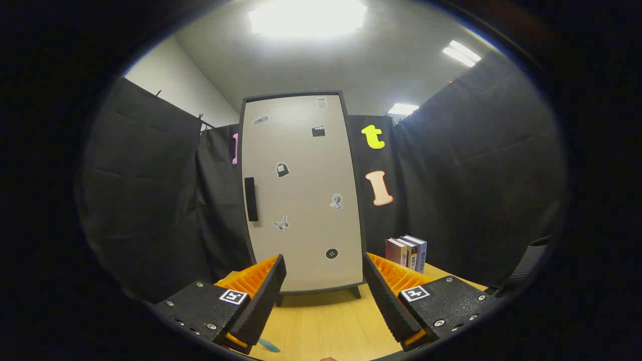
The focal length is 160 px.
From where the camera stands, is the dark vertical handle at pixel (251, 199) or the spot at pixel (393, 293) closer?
the spot at pixel (393, 293)
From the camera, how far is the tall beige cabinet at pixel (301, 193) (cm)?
about 47.7 cm
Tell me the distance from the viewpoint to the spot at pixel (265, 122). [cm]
about 48.9 cm
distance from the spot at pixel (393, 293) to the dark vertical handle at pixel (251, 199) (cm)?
about 45.1 cm
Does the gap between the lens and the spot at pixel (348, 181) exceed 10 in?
yes
